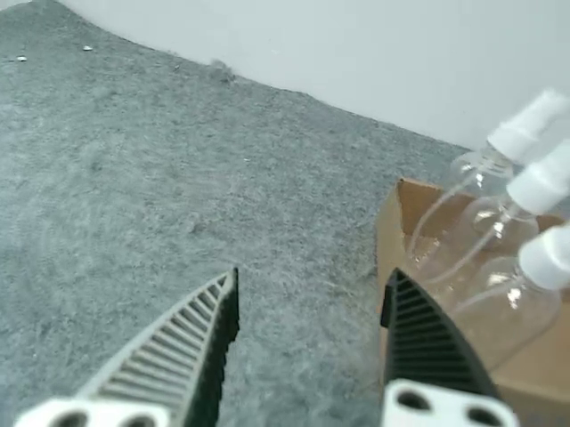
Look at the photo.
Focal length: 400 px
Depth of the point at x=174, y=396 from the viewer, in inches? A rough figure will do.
About 3 inches.
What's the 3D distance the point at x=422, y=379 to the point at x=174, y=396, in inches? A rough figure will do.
About 2 inches.
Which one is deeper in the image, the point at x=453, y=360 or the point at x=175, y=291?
The point at x=175, y=291.
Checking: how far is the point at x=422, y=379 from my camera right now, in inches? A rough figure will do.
About 3 inches.
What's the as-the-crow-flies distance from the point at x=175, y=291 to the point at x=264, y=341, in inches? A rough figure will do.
About 3 inches.
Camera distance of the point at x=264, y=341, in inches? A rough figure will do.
About 11 inches.
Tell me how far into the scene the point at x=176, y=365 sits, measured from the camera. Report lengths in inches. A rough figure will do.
About 3 inches.
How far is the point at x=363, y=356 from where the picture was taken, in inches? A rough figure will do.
About 11 inches.
